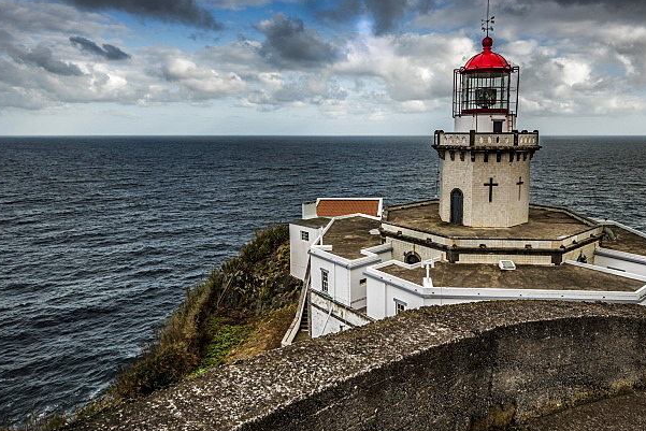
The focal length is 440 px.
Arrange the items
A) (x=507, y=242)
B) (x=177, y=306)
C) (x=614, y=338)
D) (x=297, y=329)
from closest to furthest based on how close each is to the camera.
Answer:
(x=614, y=338) → (x=507, y=242) → (x=297, y=329) → (x=177, y=306)

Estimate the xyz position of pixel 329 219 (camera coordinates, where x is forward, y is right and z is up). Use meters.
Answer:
(30.05, 0.61, -0.23)

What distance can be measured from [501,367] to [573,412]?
4.44ft

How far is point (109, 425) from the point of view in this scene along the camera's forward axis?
3.86m

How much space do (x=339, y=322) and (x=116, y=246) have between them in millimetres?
31692

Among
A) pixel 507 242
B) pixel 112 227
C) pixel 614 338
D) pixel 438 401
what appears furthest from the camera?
pixel 112 227

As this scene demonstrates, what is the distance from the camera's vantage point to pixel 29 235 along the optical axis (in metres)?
48.7

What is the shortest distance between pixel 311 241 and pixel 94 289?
17382 mm

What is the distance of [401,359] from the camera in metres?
4.54

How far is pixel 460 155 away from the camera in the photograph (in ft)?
65.8

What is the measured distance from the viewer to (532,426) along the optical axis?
213 inches

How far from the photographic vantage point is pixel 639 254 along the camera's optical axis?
18.2 meters

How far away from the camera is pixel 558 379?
18.6ft

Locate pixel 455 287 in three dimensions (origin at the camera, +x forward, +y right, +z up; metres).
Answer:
(15.45, 4.74, -2.52)

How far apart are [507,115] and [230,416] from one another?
19396 millimetres

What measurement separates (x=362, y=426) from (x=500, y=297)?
12.1 metres

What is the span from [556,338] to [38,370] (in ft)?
85.6

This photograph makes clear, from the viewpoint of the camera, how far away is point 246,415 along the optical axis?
12.4 ft

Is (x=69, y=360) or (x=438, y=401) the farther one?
(x=69, y=360)

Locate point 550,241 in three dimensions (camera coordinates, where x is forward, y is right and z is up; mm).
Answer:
(17339, 9396, -1059)

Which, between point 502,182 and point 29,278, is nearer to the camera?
point 502,182

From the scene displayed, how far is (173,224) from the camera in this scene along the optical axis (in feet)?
179
